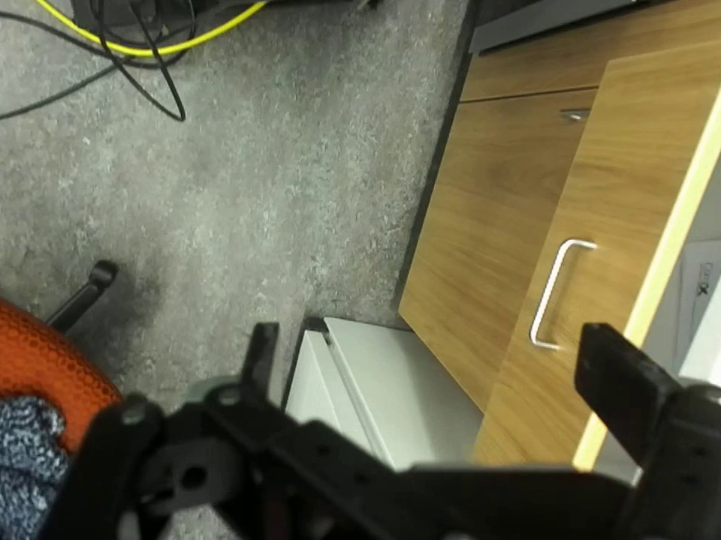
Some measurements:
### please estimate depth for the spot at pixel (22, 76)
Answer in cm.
Around 105.6 cm

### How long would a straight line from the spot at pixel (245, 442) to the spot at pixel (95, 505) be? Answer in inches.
Around 1.0 in

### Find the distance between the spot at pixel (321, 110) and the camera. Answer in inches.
Around 45.2 in

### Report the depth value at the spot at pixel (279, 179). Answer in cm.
Around 117.2 cm

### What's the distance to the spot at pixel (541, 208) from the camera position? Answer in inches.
Around 28.9 in

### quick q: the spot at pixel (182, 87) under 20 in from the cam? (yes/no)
No

